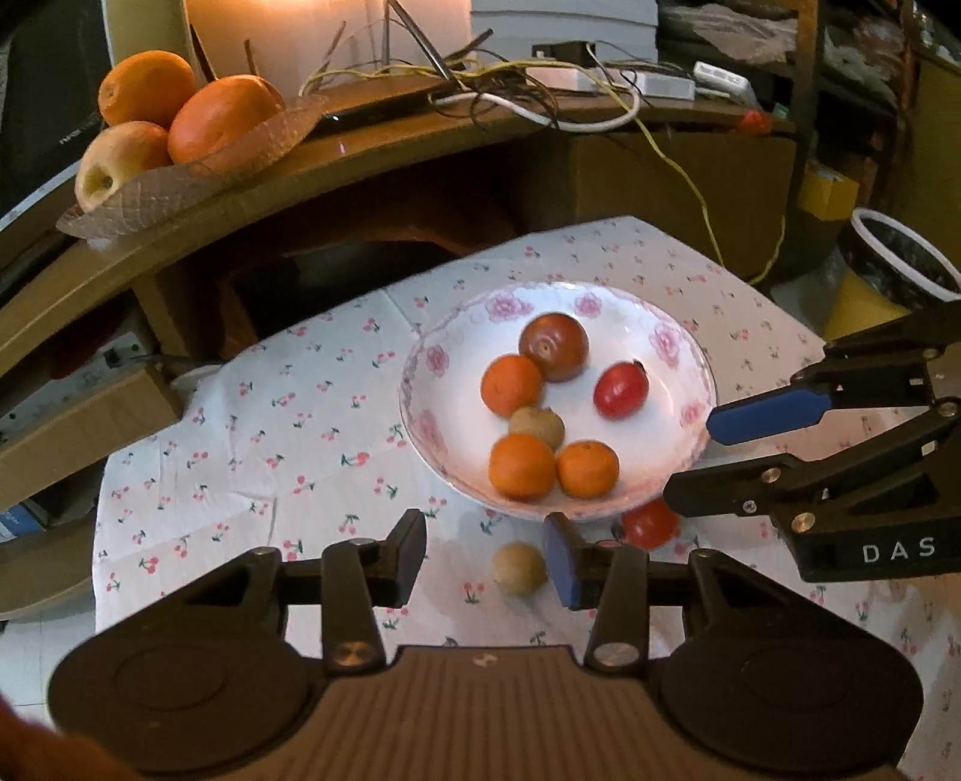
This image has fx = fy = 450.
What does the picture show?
Gripper jaws reach over a cloth-covered table with a plate of round fruits, beside a wooden desk holding more fruit and cables.

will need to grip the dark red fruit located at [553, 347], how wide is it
4.2 centimeters

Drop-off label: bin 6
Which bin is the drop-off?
Bin 6

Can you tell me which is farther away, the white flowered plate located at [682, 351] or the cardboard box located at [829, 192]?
the cardboard box

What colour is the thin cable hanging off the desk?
Yellow

